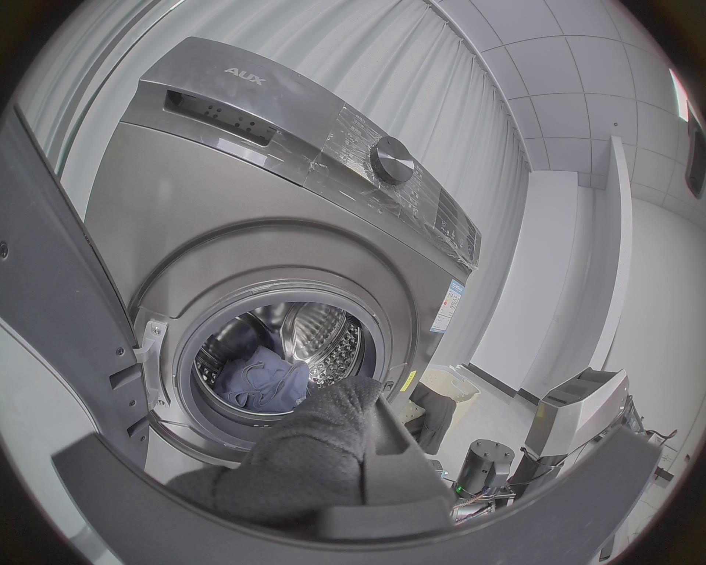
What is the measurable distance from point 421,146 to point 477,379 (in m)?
2.455

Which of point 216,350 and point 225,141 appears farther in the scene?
point 216,350

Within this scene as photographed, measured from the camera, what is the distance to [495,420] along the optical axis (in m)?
1.075

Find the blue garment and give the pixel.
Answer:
(257, 378)

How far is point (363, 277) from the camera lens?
256 mm

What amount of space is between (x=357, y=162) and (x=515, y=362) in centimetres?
263.1

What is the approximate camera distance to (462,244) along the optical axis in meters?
0.321

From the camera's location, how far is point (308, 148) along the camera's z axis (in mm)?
160

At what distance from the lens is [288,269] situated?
20.6cm

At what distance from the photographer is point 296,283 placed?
209 millimetres

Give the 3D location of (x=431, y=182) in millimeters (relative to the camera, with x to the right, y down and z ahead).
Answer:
(121, -153, 259)

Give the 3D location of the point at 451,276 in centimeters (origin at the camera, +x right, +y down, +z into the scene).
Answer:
(18.8, -1.2, 33.8)

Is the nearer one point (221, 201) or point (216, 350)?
point (221, 201)

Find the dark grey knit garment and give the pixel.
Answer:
(310, 448)

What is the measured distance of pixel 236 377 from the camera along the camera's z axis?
0.364m

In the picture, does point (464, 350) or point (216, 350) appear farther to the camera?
point (464, 350)

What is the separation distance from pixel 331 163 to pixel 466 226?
0.942 feet

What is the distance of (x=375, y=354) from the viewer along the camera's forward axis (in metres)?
0.305

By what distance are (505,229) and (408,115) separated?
164.0 centimetres
